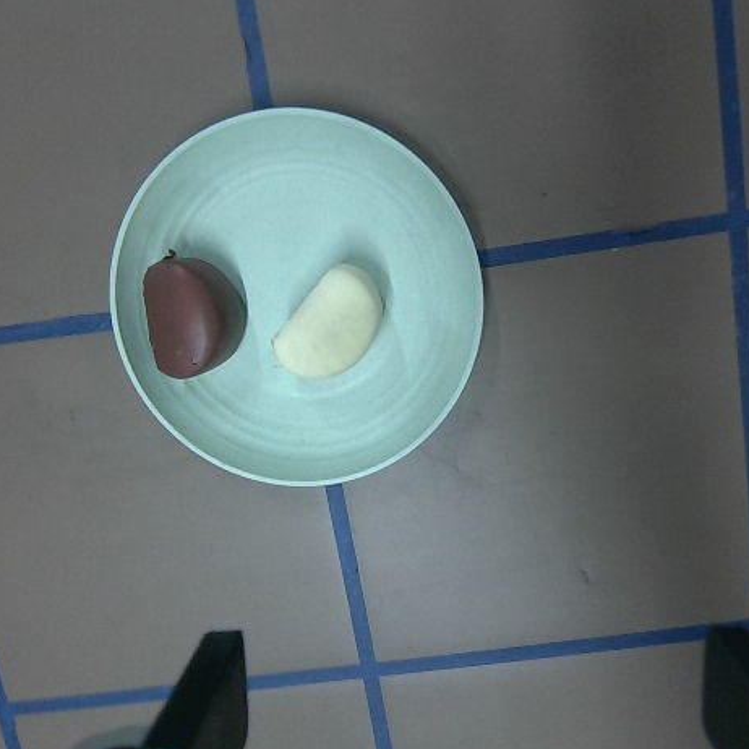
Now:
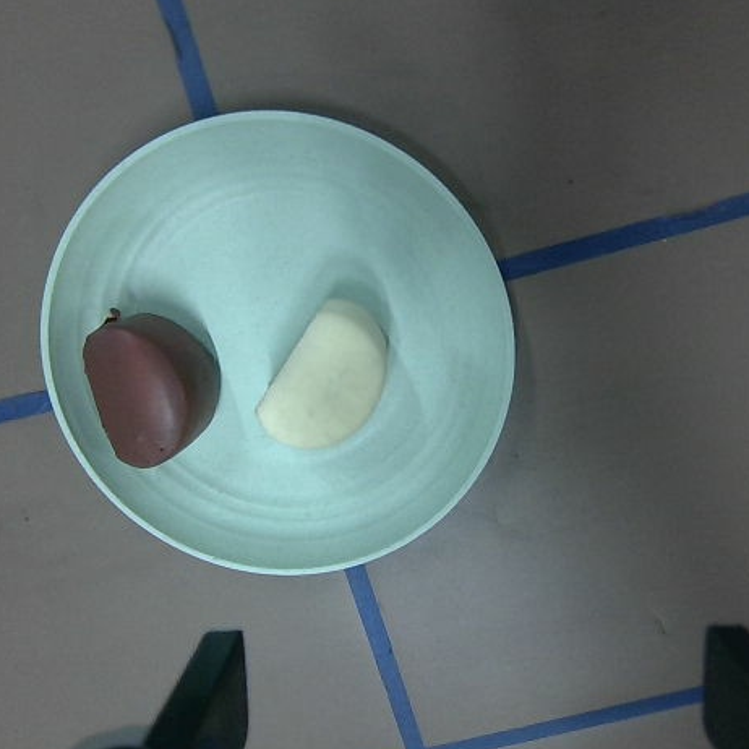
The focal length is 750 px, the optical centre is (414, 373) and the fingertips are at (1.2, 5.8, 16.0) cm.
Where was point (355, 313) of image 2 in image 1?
[360, 275]
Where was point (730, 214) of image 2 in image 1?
[669, 235]
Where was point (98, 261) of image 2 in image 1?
[164, 212]
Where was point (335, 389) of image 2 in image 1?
[336, 330]
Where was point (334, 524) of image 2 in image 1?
[322, 450]
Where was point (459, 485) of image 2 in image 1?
[426, 427]
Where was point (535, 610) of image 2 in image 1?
[482, 549]
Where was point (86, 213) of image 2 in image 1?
[161, 171]
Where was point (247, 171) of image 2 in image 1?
[289, 155]
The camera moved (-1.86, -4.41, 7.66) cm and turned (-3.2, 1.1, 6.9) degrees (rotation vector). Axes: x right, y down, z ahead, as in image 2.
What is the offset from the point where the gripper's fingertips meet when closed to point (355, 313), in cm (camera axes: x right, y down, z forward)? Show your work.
Match in image 1: (360, 275)
Lens distortion: small
With the camera's turn undone = (360, 275) rotated by (3.2, -1.1, -6.9) degrees = (331, 240)
Parallax in y = 240 - 313 = -73 px
Pixels from centre = 240 - 373 = -133 px
Depth = (focal length * move down - pixels from centre * move ahead) / parallax = (750 * (-4.41) - (-133) * 7.66) / (-73) = (-3307.5 - (-1018.78)) / (-73) = -2288.72 / (-73) = 31.4 cm
Right of the camera = (x - centre x) * depth / focal length = (355 - 414) * 31.4 / 750 = -2.5 cm
Down from the camera = (y - centre y) * depth / focal length = (313 - 373) * 31.4 / 750 = -2.5 cm
From the fingertips = (right, down, depth) - fingertips = (-2.5, -2.5, 31.4) - (1.2, 5.8, 16.0) = (-3.7, -8.3, 15.4) cm
If I closed now, would that point be between the fingertips? no
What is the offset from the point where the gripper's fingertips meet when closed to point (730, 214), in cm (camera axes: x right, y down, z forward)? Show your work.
Match in image 1: (669, 235)
Lens distortion: small
With the camera's turn undone = (669, 235) rotated by (3.2, -1.1, -6.9) degrees = (635, 163)
Parallax in x = 635 - 730 = -95 px
Pixels from centre = 635 - 414 = 221 px
Depth = (focal length * move right - pixels from centre * move ahead) / parallax = (750 * (-1.86) - 221 * 7.66) / (-95) = (-1395 - 1692.86) / (-95) = -3087.86 / (-95) = 32.5 cm
Right of the camera = (x - centre x) * depth / focal length = (730 - 414) * 32.5 / 750 = 13.7 cm
Down from the camera = (y - centre y) * depth / focal length = (214 - 373) * 32.5 / 750 = -6.9 cm
From the fingertips = (right, down, depth) - fingertips = (13.7, -6.9, 32.5) - (1.2, 5.8, 16.0) = (12.5, -12.7, 16.5) cm
If I closed now, would that point be between the fingertips? no
